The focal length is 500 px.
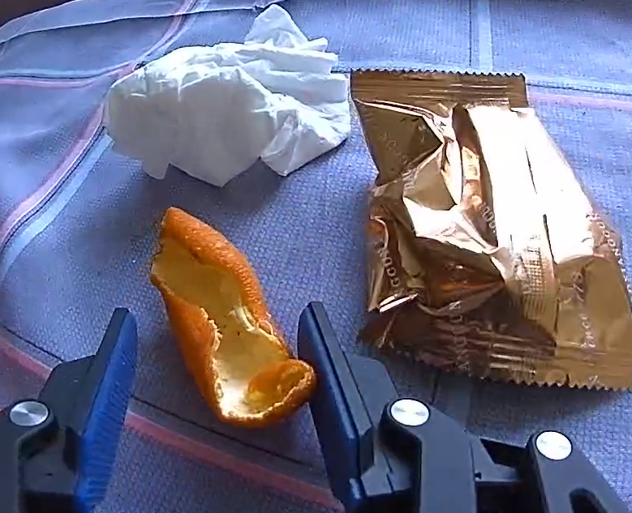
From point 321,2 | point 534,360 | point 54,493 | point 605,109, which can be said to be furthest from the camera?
point 321,2

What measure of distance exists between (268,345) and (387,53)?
141mm

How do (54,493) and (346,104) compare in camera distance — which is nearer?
(54,493)

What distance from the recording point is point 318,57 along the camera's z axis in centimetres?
17.7

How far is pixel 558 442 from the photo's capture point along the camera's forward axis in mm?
79

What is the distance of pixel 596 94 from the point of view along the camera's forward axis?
0.16 m

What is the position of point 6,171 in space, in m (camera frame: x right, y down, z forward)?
(-0.141, -0.037, 0.194)

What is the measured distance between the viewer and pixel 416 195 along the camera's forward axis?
0.441 ft

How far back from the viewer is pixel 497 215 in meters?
0.12

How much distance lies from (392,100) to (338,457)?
0.361ft

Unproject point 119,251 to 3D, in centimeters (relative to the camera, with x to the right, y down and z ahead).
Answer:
(-7.0, -0.1, 16.8)

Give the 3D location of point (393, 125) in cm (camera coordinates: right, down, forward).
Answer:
(2.5, -4.0, 14.9)

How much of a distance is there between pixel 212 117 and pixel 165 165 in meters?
0.03

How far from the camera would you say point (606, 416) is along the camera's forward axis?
10.6cm

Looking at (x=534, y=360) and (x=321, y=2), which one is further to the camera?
(x=321, y=2)

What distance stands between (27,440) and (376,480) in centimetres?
5.7

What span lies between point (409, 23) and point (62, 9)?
27.1cm

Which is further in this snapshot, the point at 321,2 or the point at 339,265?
the point at 321,2

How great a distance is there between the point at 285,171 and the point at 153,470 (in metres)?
0.11

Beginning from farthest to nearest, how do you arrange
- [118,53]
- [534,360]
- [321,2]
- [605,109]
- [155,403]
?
[118,53], [321,2], [605,109], [155,403], [534,360]

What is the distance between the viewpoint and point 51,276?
0.536 feet

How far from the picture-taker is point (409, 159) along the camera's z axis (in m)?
0.14

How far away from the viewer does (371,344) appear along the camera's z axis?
0.13 m
